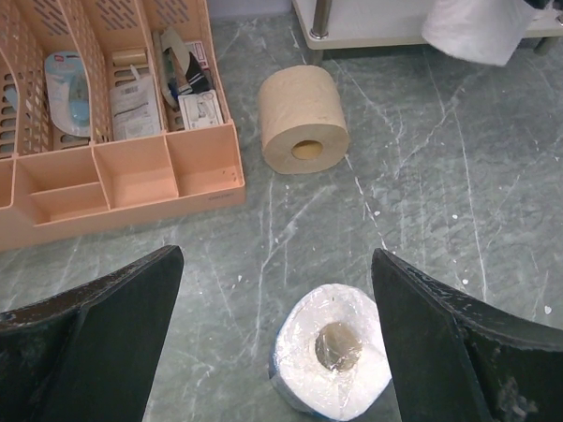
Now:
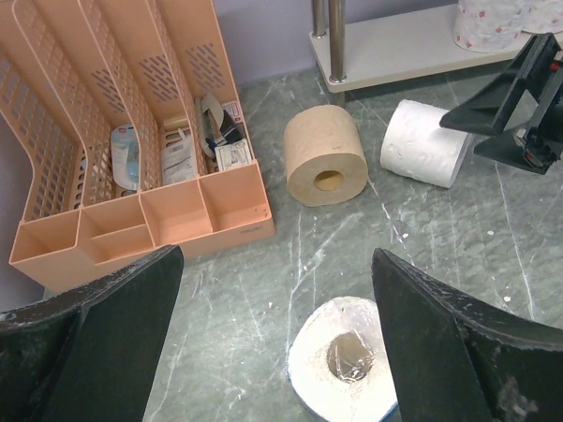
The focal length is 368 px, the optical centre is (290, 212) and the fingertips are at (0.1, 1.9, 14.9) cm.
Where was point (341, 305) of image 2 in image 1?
[331, 294]
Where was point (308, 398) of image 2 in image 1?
[297, 388]
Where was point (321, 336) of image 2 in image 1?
[310, 325]
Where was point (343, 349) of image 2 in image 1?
[331, 338]
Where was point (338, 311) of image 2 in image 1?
[327, 299]
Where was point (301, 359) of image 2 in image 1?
[289, 349]
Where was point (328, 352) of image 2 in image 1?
[316, 342]
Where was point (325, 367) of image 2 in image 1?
[314, 357]
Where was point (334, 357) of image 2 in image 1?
[323, 347]
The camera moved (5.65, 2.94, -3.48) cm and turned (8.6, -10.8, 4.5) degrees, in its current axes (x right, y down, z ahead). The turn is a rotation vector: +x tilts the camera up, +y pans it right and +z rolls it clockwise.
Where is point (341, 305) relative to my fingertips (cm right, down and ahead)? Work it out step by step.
In image 1: (331, 294)
Lens distortion: small
Corrected for the turn = (331, 294) rotated by (-8.6, 10.8, -4.5) degrees = (417, 353)
Disparity in x = 417 - 341 = 76 px
Pixels from centre = 417 - 290 = 127 px
Depth = (focal length * move right - pixels from centre * move ahead) / disparity = (368 * 5.65 - 127 * (-3.48)) / 76 = (2079.2 - (-441.96)) / 76 = 2521.16 / 76 = 33.2 cm
Right of the camera = (x - centre x) * depth / focal length = (341 - 290) * 33.2 / 368 = 4.6 cm
Down from the camera = (y - centre y) * depth / focal length = (305 - 212) * 33.2 / 368 = 8.4 cm
From the fingertips = (right, down, depth) - fingertips = (4.6, 8.4, 33.2) - (0.1, 1.9, 14.9) = (4.5, 6.5, 18.3) cm
Would the fingertips close on that exact spot? no
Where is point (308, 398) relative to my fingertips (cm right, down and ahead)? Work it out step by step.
In image 1: (297, 388)
Lens distortion: small
Corrected for the turn = (297, 388) rotated by (-8.6, 10.8, -4.5) degrees = (389, 464)
Disparity in x = 389 - 308 = 81 px
Pixels from centre = 389 - 290 = 99 px
Depth = (focal length * move right - pixels from centre * move ahead) / disparity = (368 * 5.65 - 99 * (-3.48)) / 81 = (2079.2 - (-344.52)) / 81 = 2423.72 / 81 = 29.9 cm
Right of the camera ~ 1.5 cm
Down from the camera ~ 15.3 cm
From the fingertips = (right, down, depth) - fingertips = (1.5, 15.3, 29.9) - (0.1, 1.9, 14.9) = (1.4, 13.4, 15.0) cm
Would the fingertips close on that exact spot? no
